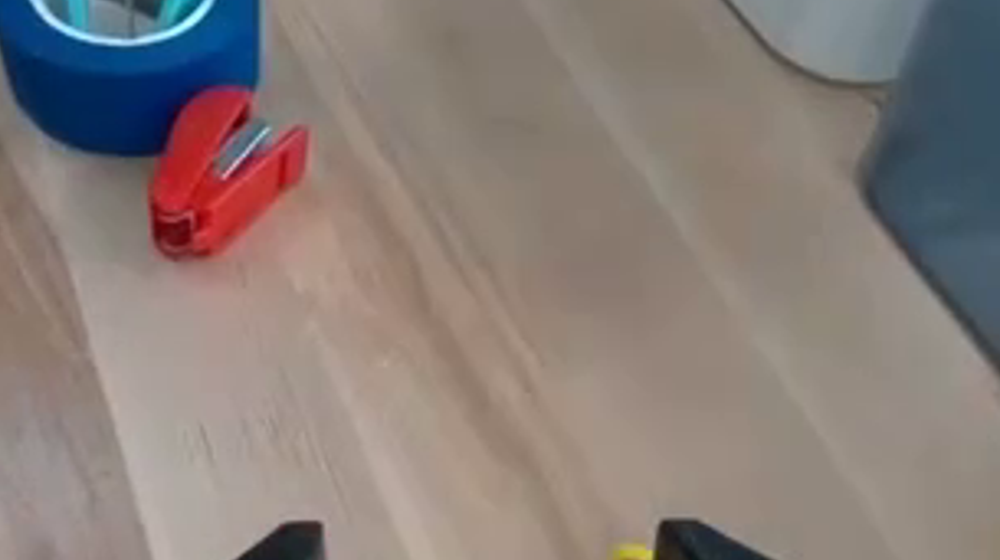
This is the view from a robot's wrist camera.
Operator: Do you know how wide the red stapler at 234,162 is (inches)?
Robot: Just about 0.9 in.
Operator: What is the real-world size of the red stapler at 234,162 at its longest (inches)?
Robot: around 1.5 in
